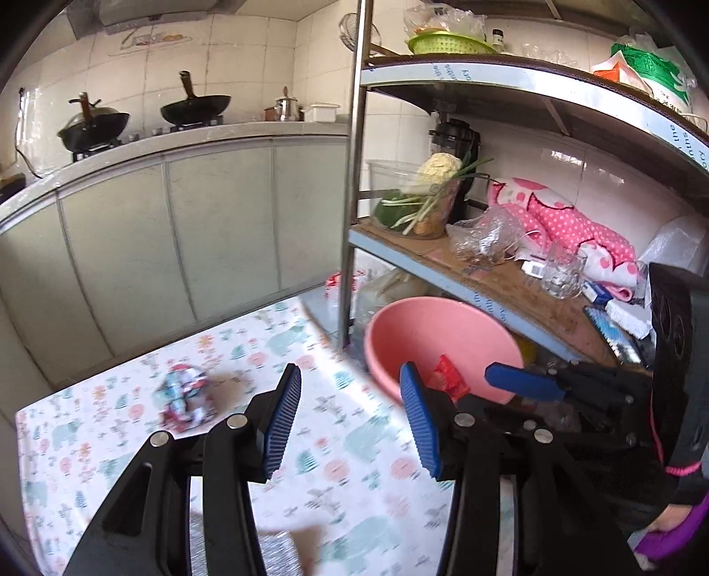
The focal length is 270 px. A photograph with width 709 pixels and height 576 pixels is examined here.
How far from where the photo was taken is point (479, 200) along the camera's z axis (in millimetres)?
722

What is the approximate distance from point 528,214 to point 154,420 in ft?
2.55

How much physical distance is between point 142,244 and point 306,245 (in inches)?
27.01

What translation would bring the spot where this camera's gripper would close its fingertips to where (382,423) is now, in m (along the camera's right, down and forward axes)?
(0.030, 0.088, 0.124)

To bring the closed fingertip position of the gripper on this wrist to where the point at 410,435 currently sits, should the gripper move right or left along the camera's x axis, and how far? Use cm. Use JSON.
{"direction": "right", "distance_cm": 5.6}

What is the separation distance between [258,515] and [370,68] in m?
0.73

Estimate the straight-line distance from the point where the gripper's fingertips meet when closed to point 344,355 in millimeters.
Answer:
200

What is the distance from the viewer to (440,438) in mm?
71

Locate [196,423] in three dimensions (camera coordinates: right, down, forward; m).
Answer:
(-0.158, 0.123, 0.223)

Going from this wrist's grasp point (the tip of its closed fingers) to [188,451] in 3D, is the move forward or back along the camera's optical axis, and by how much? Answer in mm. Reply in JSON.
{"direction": "back", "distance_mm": 66}

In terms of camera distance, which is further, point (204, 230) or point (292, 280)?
point (292, 280)

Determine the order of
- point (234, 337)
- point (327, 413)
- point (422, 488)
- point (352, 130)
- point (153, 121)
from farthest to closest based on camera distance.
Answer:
point (153, 121) > point (352, 130) > point (234, 337) > point (327, 413) > point (422, 488)

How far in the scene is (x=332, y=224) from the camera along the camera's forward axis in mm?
1196

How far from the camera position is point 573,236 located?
46.7cm

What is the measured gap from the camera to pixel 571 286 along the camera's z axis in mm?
367

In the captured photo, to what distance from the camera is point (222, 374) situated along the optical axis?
289 mm

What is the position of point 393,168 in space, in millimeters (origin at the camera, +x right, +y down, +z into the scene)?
(83, -269, 504)

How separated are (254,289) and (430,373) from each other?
0.85 metres

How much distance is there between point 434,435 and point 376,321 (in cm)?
30.3

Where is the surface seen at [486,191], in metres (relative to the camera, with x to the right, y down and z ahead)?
(0.395, -0.323, 0.689)

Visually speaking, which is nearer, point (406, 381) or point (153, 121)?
point (406, 381)

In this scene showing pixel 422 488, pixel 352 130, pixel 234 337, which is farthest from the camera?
pixel 352 130

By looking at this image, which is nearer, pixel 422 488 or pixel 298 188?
pixel 422 488

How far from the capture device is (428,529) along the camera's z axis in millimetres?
160

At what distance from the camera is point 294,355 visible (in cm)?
32.7

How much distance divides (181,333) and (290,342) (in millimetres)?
846

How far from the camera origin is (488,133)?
619 millimetres
